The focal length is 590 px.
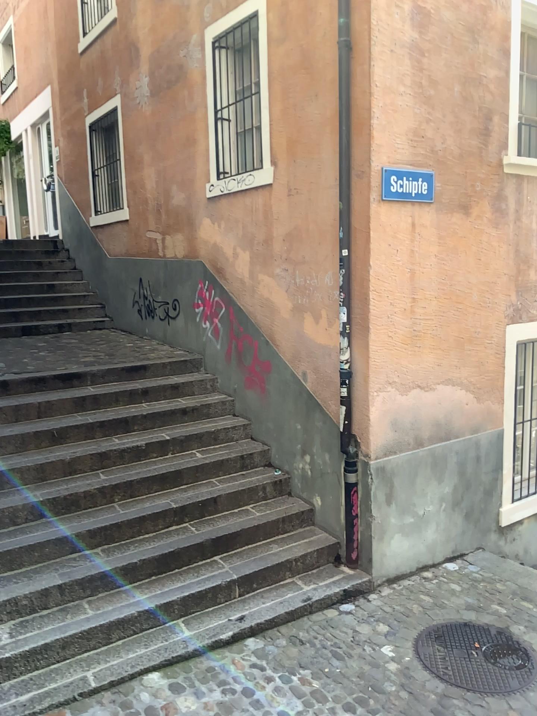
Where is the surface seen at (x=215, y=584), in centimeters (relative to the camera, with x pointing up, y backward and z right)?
(-153, -398, -36)

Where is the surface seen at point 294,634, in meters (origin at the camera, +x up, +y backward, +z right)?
(-1.76, -3.74, 0.15)

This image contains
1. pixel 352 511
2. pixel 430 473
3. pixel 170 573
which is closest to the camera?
pixel 170 573

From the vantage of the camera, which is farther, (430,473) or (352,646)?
(430,473)

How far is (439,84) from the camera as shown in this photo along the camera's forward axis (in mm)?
4230

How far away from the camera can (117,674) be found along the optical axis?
10.9ft

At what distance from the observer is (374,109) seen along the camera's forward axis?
395 cm

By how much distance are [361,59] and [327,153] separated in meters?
0.66

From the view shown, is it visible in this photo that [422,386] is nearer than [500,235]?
Yes

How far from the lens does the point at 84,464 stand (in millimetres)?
4590

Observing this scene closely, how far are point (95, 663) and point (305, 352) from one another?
8.34 ft

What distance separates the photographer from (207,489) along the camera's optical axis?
4.73 meters

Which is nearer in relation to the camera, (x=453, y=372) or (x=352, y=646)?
(x=352, y=646)

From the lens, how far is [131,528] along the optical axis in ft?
13.9

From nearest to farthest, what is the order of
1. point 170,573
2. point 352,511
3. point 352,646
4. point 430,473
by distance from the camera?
point 352,646 → point 170,573 → point 352,511 → point 430,473

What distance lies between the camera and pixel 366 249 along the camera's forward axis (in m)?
4.05

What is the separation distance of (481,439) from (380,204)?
7.18 ft

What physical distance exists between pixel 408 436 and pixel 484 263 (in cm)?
153

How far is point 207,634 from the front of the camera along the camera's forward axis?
3670mm

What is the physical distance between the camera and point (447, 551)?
4840mm

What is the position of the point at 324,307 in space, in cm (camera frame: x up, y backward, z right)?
(36, -445, 41)

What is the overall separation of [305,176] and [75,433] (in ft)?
9.00

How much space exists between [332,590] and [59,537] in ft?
6.27
